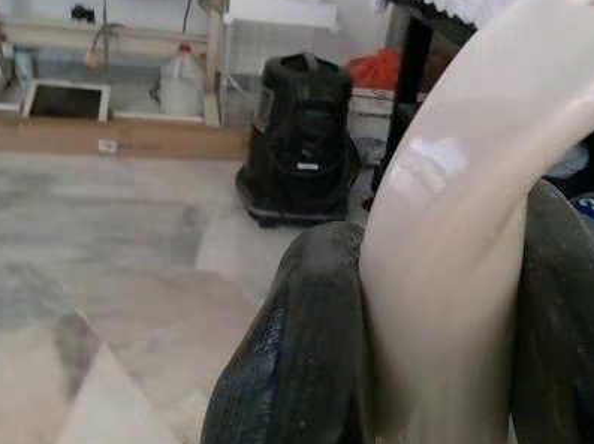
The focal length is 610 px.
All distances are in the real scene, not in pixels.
| dist point column 503, row 226 to point column 111, row 387 | 1084 millimeters |
| point column 515, row 332 depth estimate | 72 millimeters |
| 3D dist point column 407, row 311 to point column 165, row 370 | 1087 millimeters |
| sensor-to-point column 165, row 370 distance | 1098 millimeters |
